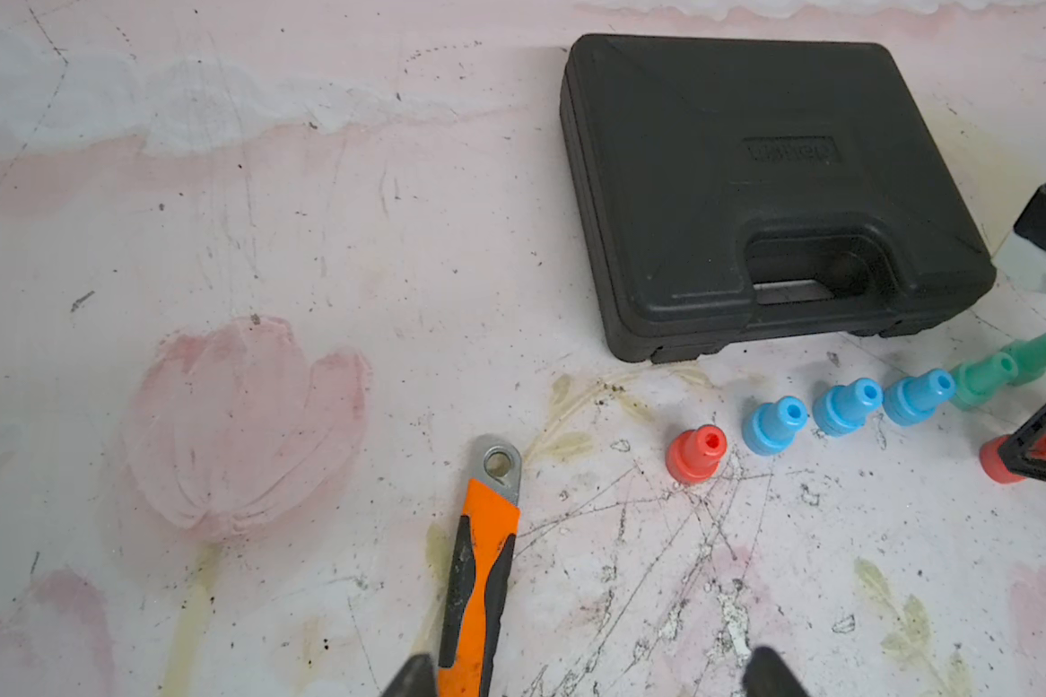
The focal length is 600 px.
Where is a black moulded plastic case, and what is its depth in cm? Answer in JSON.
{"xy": [775, 214], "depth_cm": 33.5}
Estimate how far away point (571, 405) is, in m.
0.337
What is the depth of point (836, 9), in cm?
53.5
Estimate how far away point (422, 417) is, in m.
0.317
